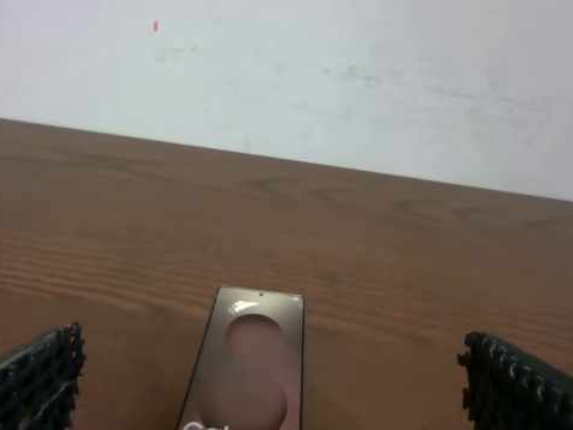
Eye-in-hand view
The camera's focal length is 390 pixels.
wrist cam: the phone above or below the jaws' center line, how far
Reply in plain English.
In the end effector frame, the vertical misalignment between the approach axis and the phone is 14.5 centimeters down.

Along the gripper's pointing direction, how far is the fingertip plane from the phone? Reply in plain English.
For the fingertips to be even with the phone, the arm must advance 11.5 centimeters.

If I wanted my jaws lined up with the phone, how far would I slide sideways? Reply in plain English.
The left/right displacement of the phone relative to the tool tip is 2.4 centimeters left.

